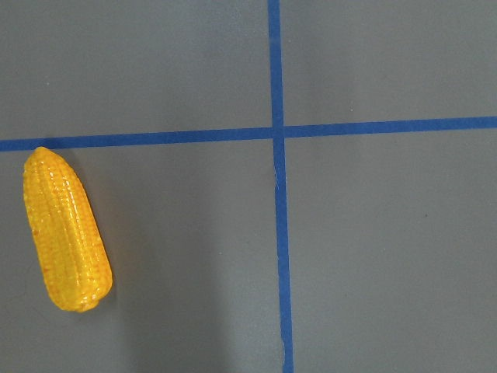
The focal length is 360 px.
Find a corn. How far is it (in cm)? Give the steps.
Location: (74, 266)
Edge pixels: (37, 148), (88, 309)
Size in the image = √((88 − 37)² + (309 − 148)²) = 169 px
True size ≈ 13.7 cm
Depth = focal length × true size ÷ size in the image = 360 × 13.7 ÷ 169 = 29.2 cm
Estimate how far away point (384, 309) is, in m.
0.32
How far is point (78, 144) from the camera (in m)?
0.31
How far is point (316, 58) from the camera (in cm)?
30.8
